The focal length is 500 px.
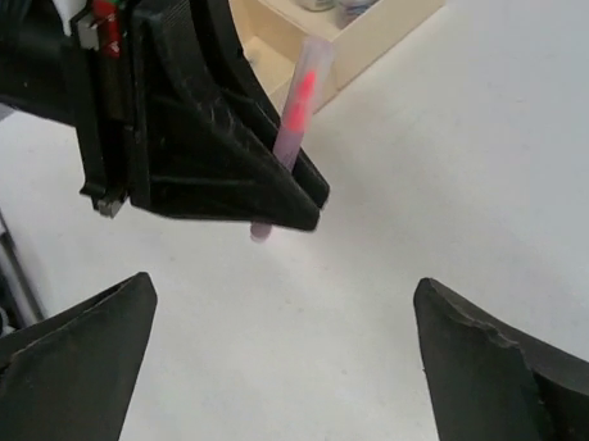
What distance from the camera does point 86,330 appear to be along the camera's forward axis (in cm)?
10.6

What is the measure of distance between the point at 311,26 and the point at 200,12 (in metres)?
0.427

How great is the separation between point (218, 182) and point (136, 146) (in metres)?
0.038

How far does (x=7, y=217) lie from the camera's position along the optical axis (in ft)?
1.887

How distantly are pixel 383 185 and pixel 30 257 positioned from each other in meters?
0.381

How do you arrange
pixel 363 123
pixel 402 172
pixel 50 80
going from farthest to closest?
pixel 363 123
pixel 402 172
pixel 50 80

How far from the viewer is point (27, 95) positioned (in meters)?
0.211

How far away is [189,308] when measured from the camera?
18.65 inches

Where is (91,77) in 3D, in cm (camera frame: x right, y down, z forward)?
(-7.3, -5.2, 18.4)

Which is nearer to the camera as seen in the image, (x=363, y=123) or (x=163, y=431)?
(x=163, y=431)

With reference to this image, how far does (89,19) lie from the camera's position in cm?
16.8

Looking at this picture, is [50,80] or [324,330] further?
[324,330]

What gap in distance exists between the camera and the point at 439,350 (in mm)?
124

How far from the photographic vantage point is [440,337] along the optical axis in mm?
125

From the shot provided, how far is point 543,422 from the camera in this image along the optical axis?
71 mm

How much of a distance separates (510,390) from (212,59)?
0.176 metres

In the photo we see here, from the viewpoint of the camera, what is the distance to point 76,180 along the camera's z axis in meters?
0.578

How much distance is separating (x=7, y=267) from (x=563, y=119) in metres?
0.587

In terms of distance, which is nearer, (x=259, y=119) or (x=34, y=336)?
(x=34, y=336)

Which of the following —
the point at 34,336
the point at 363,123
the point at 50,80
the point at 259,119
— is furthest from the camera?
the point at 363,123

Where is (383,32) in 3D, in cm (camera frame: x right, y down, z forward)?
(9.3, -19.7, 52.8)

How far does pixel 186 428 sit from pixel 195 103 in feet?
1.070

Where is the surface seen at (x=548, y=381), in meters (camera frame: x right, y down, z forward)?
(0.039, 0.024, 0.074)
